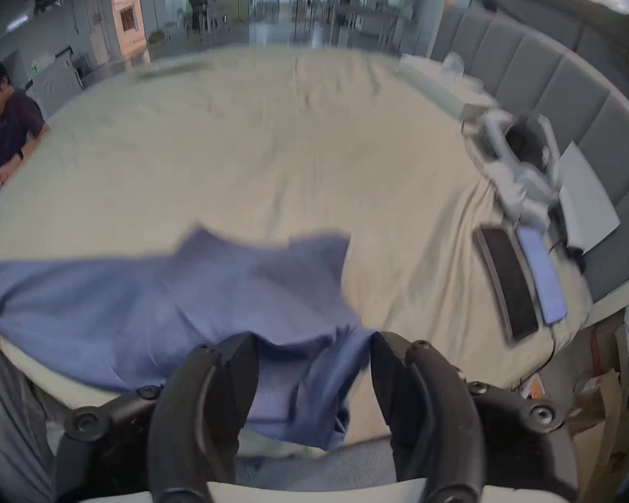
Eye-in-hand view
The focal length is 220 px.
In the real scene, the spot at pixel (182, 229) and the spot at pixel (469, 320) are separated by 33 centimeters, point to point.
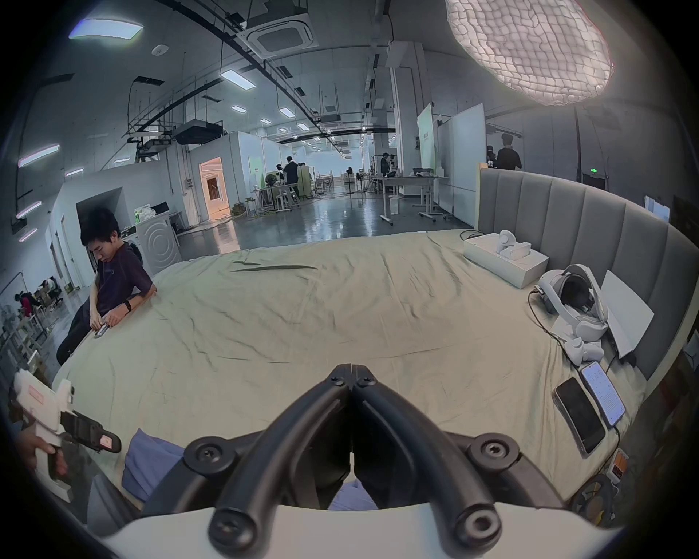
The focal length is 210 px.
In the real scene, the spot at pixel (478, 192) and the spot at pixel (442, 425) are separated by 114 centimeters, point to point.
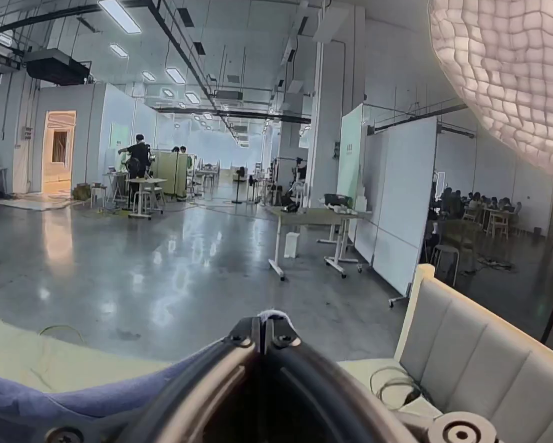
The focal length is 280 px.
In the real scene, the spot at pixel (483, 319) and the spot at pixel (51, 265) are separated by 345 centimeters, point to point.
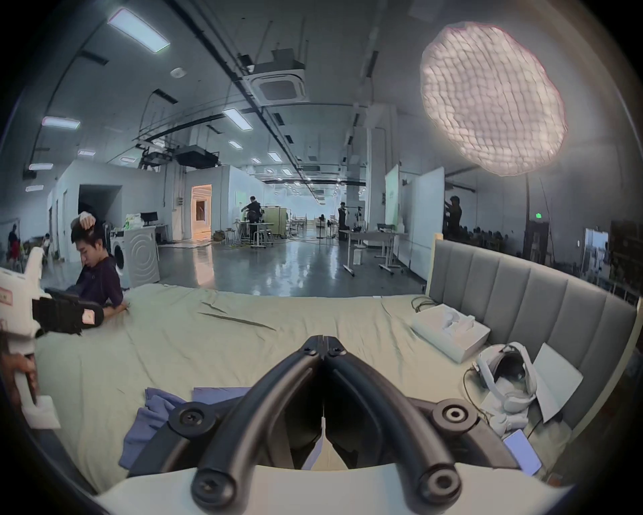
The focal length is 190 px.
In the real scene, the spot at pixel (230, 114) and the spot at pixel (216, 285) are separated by 384 centimeters, point to point.
